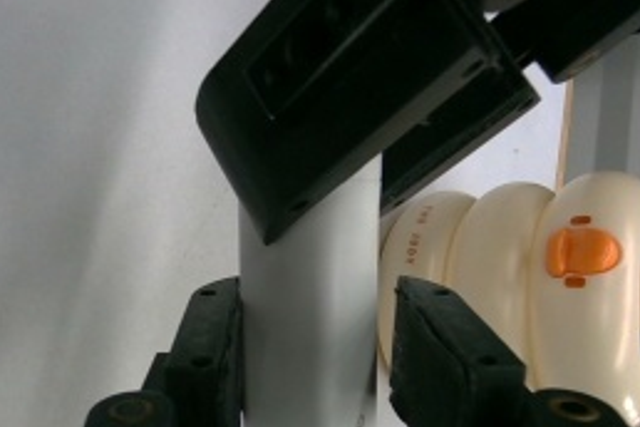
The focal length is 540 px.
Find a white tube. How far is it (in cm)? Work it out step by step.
Pixel: (308, 274)
Edges: (246, 369), (373, 369)
Apparent size = 373 - 246 = 127 px
Physical size ≈ 2.0 cm
Depth = focal length * physical size / apparent size = 540 * 2.0 / 127 = 8.5 cm
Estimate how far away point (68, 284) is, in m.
0.134
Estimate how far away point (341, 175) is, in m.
0.070
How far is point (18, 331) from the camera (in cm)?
12.5
